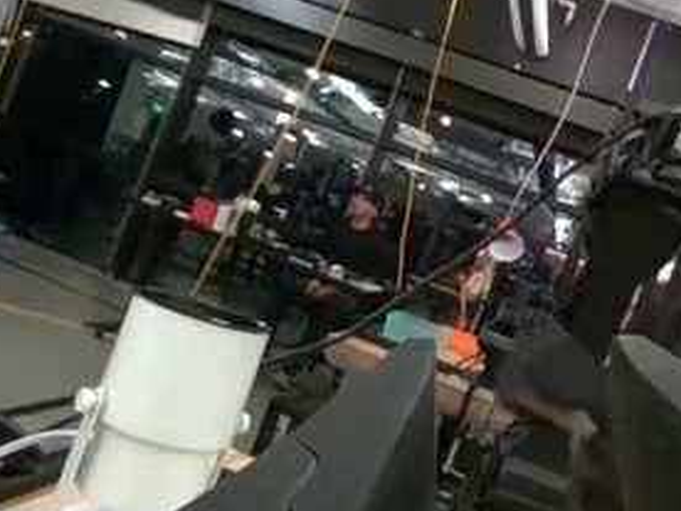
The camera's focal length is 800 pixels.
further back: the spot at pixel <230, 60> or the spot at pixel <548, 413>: the spot at pixel <230, 60>
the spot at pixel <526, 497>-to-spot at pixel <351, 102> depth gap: 453 cm
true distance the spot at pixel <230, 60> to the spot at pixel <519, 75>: 189 cm
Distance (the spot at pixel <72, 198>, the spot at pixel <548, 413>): 550 cm
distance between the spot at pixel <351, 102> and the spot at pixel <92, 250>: 192 cm
